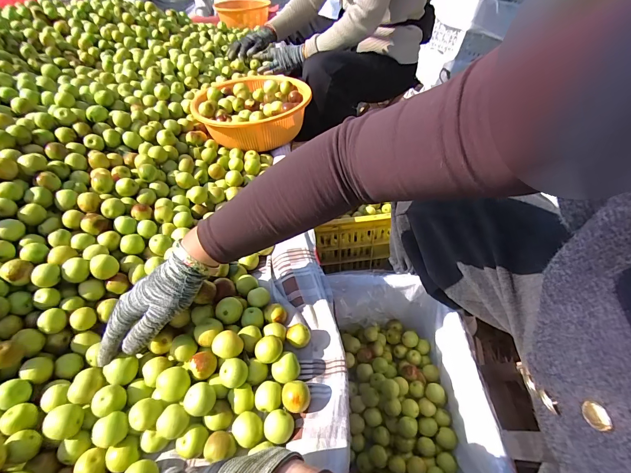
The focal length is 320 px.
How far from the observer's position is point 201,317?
16.89 inches

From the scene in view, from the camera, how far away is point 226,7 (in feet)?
5.26

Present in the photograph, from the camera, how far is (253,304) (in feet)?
1.54

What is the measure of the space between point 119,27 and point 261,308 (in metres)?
1.05

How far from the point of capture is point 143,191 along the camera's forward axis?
1.904 ft

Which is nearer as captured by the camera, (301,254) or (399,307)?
(301,254)

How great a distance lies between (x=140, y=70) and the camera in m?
0.87

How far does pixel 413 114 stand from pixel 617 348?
8.02 inches

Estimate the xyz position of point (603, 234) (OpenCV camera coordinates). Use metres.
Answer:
(0.157, -0.001, 0.177)

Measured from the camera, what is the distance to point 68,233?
0.49m

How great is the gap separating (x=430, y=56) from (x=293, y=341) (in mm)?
1531

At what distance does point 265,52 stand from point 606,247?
3.754ft

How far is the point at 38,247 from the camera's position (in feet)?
1.51

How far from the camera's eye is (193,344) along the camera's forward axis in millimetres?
404

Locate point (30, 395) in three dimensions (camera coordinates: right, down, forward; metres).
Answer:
(-0.331, 0.184, 0.375)

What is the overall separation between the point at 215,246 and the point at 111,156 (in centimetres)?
41.1

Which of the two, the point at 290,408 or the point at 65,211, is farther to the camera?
the point at 65,211

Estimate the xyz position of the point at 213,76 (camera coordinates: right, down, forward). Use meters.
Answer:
(-0.287, -0.453, 0.915)

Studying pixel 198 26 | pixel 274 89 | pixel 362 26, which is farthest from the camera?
pixel 198 26

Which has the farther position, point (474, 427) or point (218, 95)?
point (218, 95)

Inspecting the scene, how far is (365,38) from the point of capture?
978 millimetres

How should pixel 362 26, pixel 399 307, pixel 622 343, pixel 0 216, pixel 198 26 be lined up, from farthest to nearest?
pixel 198 26 → pixel 362 26 → pixel 399 307 → pixel 0 216 → pixel 622 343

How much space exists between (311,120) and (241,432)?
2.836ft
